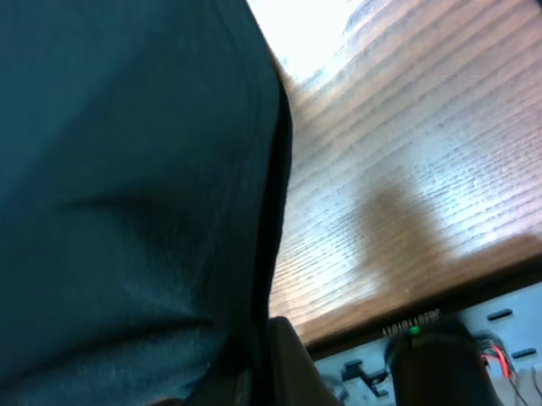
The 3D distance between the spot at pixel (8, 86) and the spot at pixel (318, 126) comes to 8.0 inches.
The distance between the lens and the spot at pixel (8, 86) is 9.1 inches.
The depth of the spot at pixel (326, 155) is 9.6 inches.
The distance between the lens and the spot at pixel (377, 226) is 10.3 inches.
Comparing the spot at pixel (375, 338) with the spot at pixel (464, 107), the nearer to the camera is the spot at pixel (464, 107).
